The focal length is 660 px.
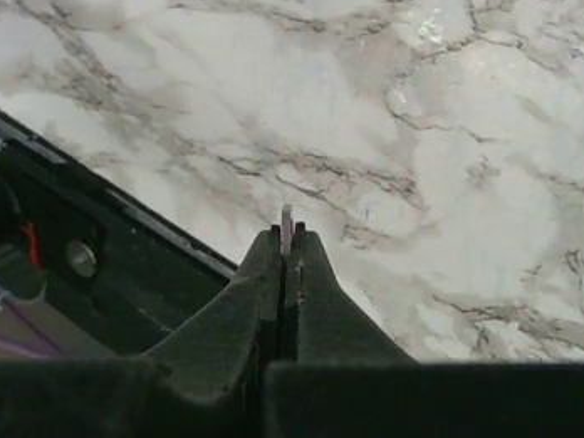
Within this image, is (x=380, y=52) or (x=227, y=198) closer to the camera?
(x=380, y=52)

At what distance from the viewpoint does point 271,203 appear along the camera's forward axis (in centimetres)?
39.9

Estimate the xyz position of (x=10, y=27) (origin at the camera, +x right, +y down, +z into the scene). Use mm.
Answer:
(-195, -133, 452)

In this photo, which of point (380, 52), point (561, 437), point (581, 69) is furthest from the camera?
point (380, 52)

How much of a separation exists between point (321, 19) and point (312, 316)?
0.857 ft

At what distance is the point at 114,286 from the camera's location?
1.666 feet

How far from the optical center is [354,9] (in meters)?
0.319

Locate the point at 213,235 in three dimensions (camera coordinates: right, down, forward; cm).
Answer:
(-5.1, 1.0, 43.5)

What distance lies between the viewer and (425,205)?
346 mm

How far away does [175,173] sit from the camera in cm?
42.9

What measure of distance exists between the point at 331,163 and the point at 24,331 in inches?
14.81

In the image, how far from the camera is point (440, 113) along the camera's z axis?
1.047ft

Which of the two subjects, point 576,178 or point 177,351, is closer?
point 177,351

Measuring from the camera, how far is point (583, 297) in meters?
0.323

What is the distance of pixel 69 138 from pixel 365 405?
46.8 centimetres

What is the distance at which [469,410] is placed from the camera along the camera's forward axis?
0.033 m

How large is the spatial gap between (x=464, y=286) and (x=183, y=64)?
205mm

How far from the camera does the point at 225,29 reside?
14.26 inches

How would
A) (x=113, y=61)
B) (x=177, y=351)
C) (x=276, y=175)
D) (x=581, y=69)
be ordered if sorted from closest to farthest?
(x=177, y=351), (x=581, y=69), (x=276, y=175), (x=113, y=61)

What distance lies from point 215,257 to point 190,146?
0.079m

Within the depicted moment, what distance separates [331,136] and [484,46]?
0.098 meters

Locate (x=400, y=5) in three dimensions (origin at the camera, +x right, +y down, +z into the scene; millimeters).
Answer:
(52, -102, 306)

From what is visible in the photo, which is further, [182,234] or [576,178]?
[182,234]
